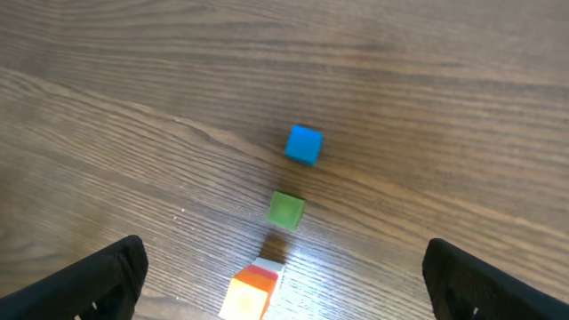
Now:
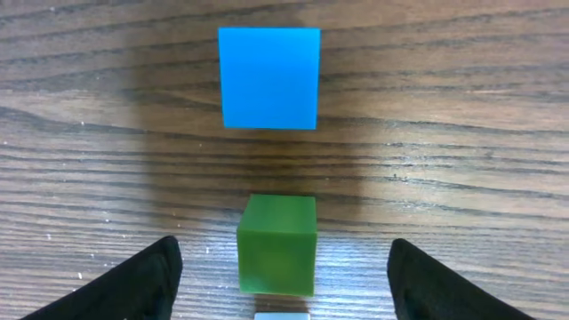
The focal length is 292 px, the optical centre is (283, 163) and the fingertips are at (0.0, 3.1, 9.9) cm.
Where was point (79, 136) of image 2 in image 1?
[221, 148]
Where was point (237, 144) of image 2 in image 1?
[282, 169]
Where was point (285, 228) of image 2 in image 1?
[291, 199]
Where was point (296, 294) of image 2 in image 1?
[287, 228]
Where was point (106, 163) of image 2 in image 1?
[225, 161]
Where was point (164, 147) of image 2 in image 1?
[252, 161]
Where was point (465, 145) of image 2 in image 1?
[368, 195]
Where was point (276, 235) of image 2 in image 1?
[287, 198]
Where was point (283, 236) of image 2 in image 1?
[289, 199]
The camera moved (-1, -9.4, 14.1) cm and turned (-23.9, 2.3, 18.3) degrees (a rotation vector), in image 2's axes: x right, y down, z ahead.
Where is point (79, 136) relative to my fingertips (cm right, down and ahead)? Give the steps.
Same point in image 1: (221, 148)
Lens distortion: small
Corrected for the turn = (221, 148) rotated by (23.9, -2.3, -18.3) degrees = (179, 43)
Parallax in x = 179 − 79 = 100 px
Pixels from centre = 179 − 283 = -104 px
Depth = (focal length × move right − pixels from centre × move ahead) ÷ parallax = (292 × (-1) − (-104) × 14.1) ÷ 100 = (-292 − (-1466.4)) ÷ 100 = 1174.4 ÷ 100 = 11.7 cm
Right of the camera = (x − centre x) × depth ÷ focal length = (79 − 283) × 11.7 ÷ 292 = -8.2 cm
Down from the camera = (y − centre y) × depth ÷ focal length = (136 − 163) × 11.7 ÷ 292 = -1.1 cm
From the fingertips = (right, down, depth) − fingertips = (-8.2, -1.1, 11.7) − (0.0, 3.1, 9.9) = (-8.2, -4.2, 1.8) cm
Between the fingers? no
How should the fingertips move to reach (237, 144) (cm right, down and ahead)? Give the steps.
Same point in image 1: (282, 169)
Lens distortion: small
Corrected for the turn = (282, 169) rotated by (23.9, -2.3, -18.3) degrees = (251, 45)
Parallax in y = 45 − 144 = -99 px
Pixels from centre = 45 − 163 = -118 px
Depth = (focal length × move down − pixels from centre × move ahead) ÷ parallax = (292 × (-9.4) − (-118) × 14.1) ÷ (-99) = (-2744.8 − (-1663.8)) ÷ (-99) = -1081 ÷ (-99) = 10.9 cm
Right of the camera = (x − centre x) × depth ÷ focal length = (237 − 283) × 10.9 ÷ 292 = -1.7 cm
Down from the camera = (y − centre y) × depth ÷ focal length = (144 − 163) × 10.9 ÷ 292 = -0.7 cm
From the fingertips = (right, down, depth) − fingertips = (-1.7, -0.7, 10.9) − (0.0, 3.1, 9.9) = (-1.7, -3.8, 1.0) cm
Between the fingers? no
